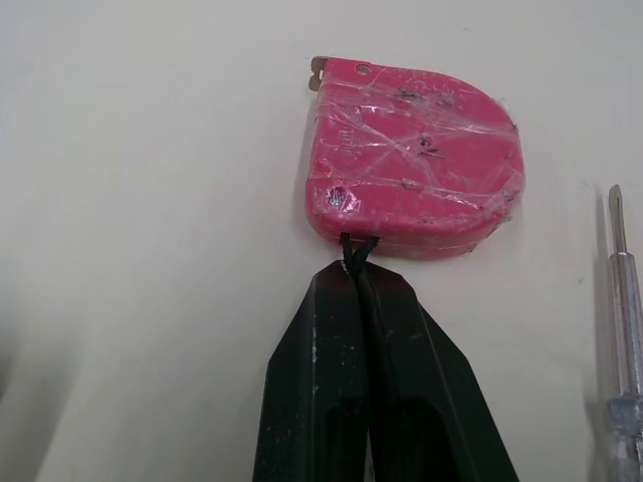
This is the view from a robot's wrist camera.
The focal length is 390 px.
Work out whether pixel (459, 284) or pixel (86, 458) is the more distant one.
(A) pixel (459, 284)
(B) pixel (86, 458)
A
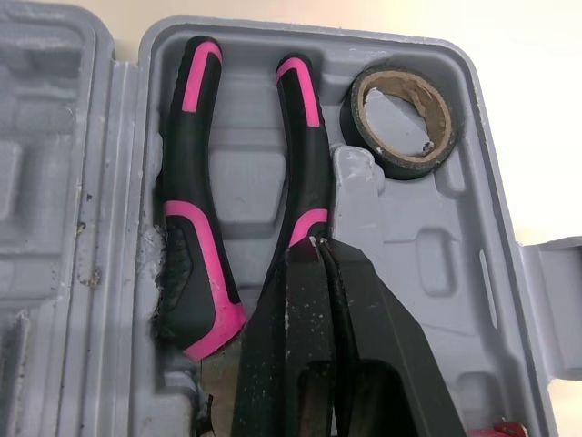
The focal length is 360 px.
Work out whether the tape roll at pixel (400, 121) or the black-and-pink pliers at pixel (195, 264) is the more distant one.
(A) the tape roll
(B) the black-and-pink pliers
A
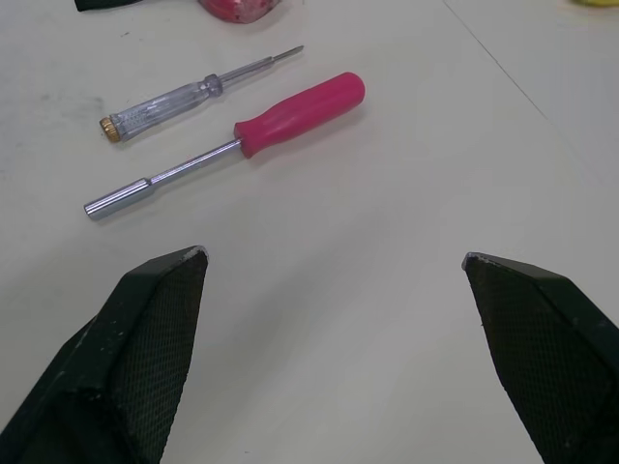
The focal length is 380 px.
Work out whether pixel (176, 302) or pixel (128, 203) is the more distant one.
(A) pixel (128, 203)
(B) pixel (176, 302)
A
